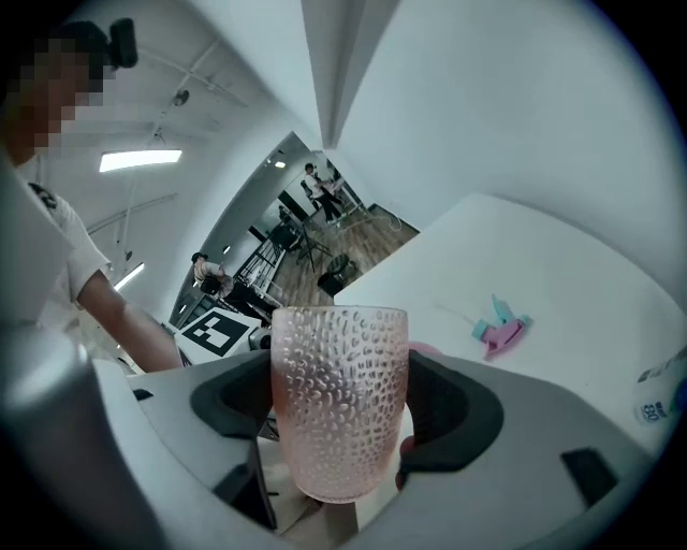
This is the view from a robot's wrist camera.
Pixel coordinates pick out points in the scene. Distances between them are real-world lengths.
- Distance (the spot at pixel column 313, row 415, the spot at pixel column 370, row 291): 435 millimeters
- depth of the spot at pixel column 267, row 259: 4507 millimeters
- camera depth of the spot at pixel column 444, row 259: 361 millimeters
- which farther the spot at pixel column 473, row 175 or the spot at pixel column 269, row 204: the spot at pixel column 269, row 204
